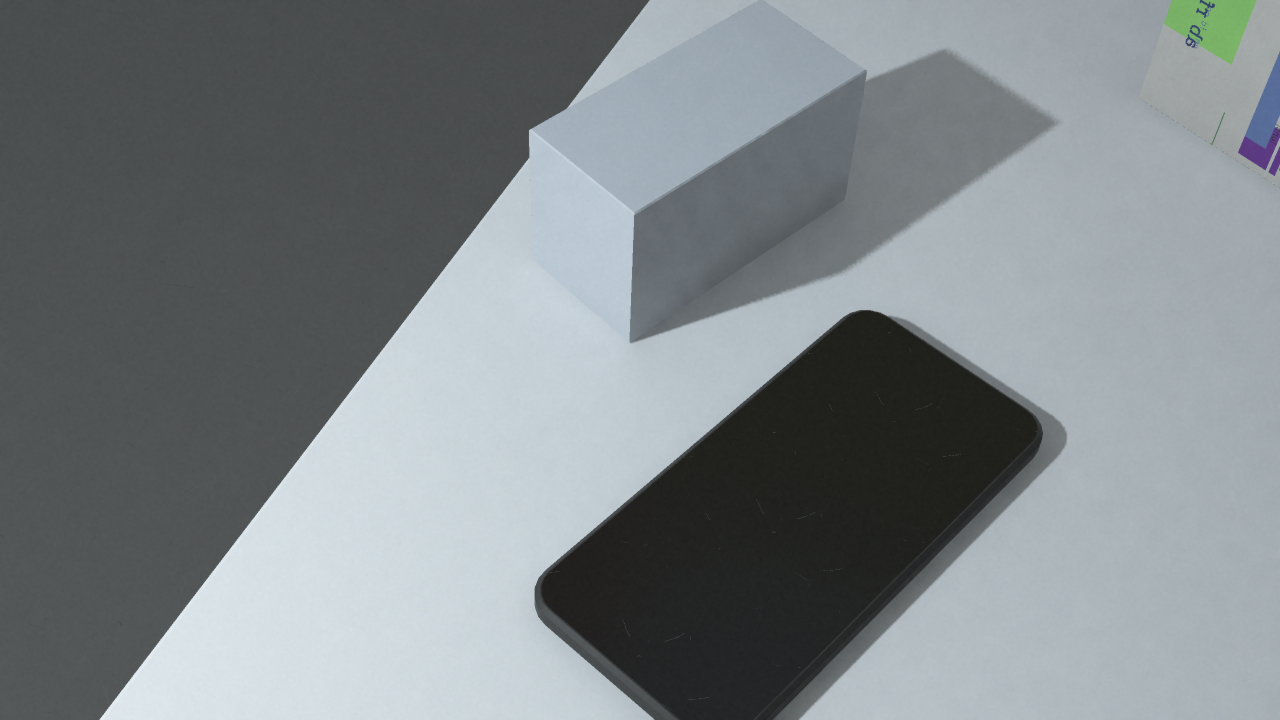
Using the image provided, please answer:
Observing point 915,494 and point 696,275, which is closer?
point 915,494

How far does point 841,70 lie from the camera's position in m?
0.530

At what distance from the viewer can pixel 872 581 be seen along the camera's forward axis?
1.529ft

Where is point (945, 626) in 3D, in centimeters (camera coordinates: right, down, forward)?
(8.6, 7.5, 46.7)

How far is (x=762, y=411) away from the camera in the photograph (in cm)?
50.4

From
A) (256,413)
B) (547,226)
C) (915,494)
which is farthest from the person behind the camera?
(256,413)

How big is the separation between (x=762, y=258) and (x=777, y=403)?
69 mm

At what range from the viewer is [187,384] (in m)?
1.466

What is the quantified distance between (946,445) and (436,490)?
0.503 feet

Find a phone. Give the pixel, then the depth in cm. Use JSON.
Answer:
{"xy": [787, 525], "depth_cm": 47.7}

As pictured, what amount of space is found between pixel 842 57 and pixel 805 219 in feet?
0.192

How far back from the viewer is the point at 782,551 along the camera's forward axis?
0.472 m

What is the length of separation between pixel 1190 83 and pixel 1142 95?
0.023 m

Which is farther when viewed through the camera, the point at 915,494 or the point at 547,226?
the point at 547,226

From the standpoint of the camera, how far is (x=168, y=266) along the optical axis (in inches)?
61.29

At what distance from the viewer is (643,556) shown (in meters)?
0.469

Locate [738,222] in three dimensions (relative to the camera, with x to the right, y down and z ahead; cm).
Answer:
(3.2, -4.4, 53.3)

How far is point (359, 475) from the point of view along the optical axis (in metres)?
0.494
